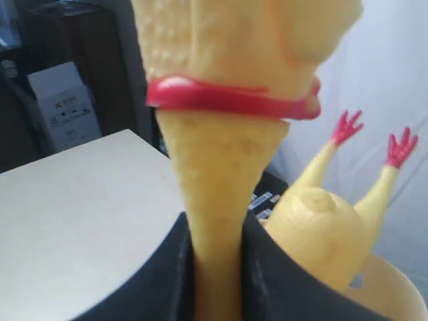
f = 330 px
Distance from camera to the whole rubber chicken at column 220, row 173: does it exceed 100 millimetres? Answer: no
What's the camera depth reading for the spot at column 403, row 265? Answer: 526 millimetres
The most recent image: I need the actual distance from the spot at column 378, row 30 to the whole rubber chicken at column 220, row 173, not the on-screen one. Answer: 443 millimetres
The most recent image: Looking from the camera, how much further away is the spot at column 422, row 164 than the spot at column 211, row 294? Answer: 354 millimetres
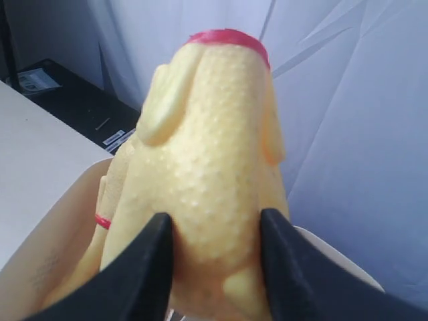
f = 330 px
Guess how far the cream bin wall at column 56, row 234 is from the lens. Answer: 411 millimetres
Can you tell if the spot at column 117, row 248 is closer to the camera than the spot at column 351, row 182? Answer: yes
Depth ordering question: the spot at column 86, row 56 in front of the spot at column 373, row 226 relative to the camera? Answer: no
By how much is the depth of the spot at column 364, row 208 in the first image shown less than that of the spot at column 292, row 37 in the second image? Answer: 193 millimetres
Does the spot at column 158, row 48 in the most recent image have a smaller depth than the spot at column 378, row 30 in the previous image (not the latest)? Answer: no
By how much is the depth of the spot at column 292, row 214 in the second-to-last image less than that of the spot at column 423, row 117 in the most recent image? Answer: 146 millimetres
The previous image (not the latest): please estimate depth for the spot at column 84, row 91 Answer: 1536 millimetres
